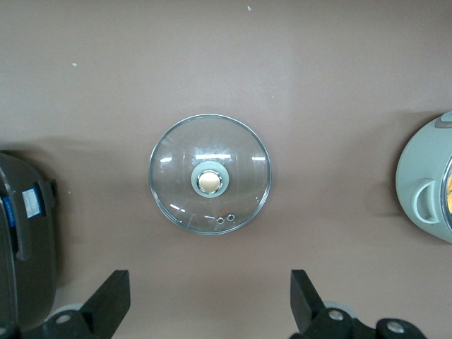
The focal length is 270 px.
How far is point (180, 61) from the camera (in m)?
0.51
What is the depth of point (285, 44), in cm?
50.5
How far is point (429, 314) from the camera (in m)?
0.59
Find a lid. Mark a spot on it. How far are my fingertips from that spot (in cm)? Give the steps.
Where the fingertips would meet: pixel (211, 276), depth ≈ 16.4 cm
Lid: pixel (210, 172), depth ≈ 48.3 cm
Ahead = object depth − fingertip depth = 48.3 − 16.4 = 31.9 cm
Right of the fingertips ≈ -2.0 cm
Down from the fingertips ≈ -6.2 cm
Distance = √(ahead² + right² + down²) = √(31.9² + (-2.0)² + (-6.2)²) = 32.6 cm
